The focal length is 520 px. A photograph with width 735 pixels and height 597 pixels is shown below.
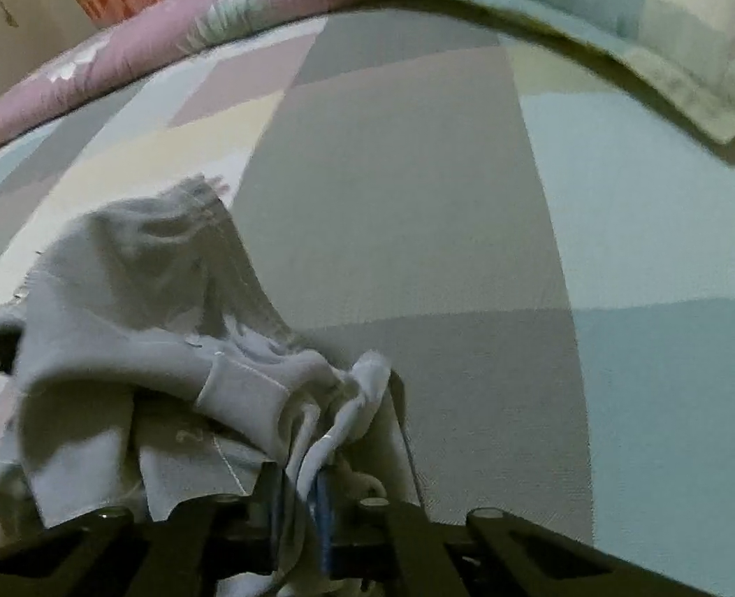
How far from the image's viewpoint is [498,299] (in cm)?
26.3

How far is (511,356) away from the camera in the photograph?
237 millimetres

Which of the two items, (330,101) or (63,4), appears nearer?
(330,101)

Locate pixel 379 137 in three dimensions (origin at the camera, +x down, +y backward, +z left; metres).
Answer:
(-0.132, -0.414, -0.012)

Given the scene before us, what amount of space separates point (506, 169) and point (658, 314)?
6.02 inches

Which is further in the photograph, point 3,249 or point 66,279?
point 3,249

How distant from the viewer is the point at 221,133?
52.3 centimetres

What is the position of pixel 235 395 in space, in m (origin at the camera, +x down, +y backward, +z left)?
(0.028, -0.148, 0.039)

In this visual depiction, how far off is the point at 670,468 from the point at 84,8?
304.5 centimetres

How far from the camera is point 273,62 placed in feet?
2.127

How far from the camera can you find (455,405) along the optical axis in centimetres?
22.8

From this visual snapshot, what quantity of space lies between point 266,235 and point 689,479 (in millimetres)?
299

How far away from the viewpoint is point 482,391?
0.229 m

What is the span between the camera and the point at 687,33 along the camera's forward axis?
291 millimetres

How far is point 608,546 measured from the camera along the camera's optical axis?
166 mm

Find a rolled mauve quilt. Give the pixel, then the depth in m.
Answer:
(122, 51), 0.846 m

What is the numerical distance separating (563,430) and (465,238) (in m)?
0.135

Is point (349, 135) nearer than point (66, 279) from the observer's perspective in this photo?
No
